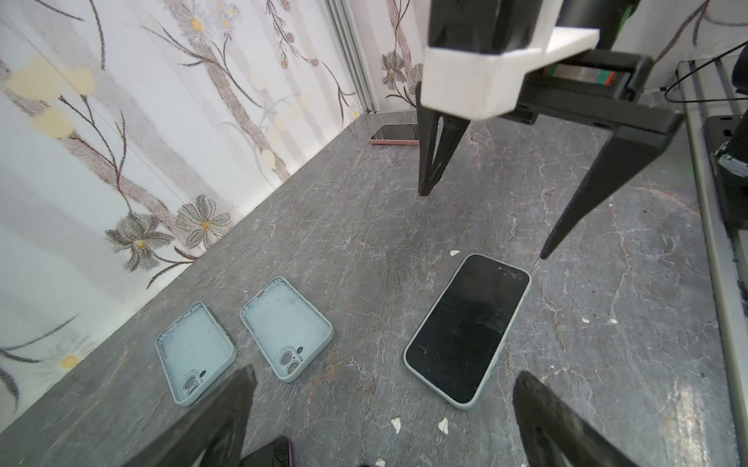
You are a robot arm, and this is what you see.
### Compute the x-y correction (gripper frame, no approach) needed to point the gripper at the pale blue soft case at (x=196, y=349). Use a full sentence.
Aligning the claw with the pale blue soft case at (x=196, y=349) in gripper coordinates takes 25.3 centimetres left and 20.9 centimetres down.

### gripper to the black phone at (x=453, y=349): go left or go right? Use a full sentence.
In the photo, the black phone at (x=453, y=349) is found to the right of the gripper.

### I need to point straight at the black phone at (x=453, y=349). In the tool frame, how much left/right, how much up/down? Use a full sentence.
In the gripper's frame, pointing the fingers straight at the black phone at (x=453, y=349) calls for a shift of 6.9 centimetres right and 11.9 centimetres down.

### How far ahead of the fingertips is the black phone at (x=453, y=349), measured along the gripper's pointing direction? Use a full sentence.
Depth-wise, along the approach, the black phone at (x=453, y=349) lies in front of the fingers by 11.4 centimetres.

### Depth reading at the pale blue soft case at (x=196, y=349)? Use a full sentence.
The pale blue soft case at (x=196, y=349) lies at roughly 35.7 centimetres from the camera.

